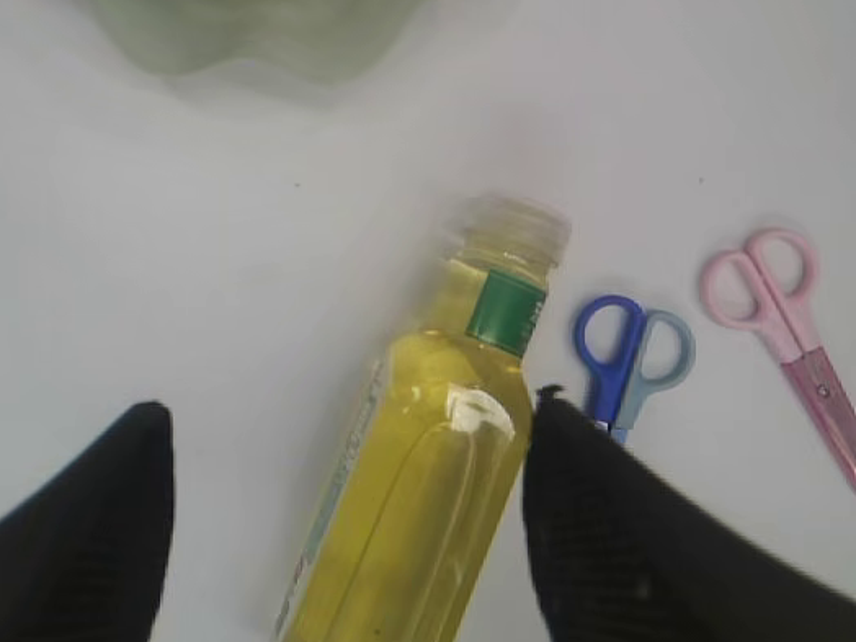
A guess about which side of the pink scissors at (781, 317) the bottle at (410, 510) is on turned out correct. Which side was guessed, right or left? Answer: Left
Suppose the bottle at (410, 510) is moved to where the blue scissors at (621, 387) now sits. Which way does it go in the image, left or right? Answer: Right
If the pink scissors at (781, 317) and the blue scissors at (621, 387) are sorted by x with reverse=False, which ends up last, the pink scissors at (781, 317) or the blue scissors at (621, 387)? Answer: The pink scissors
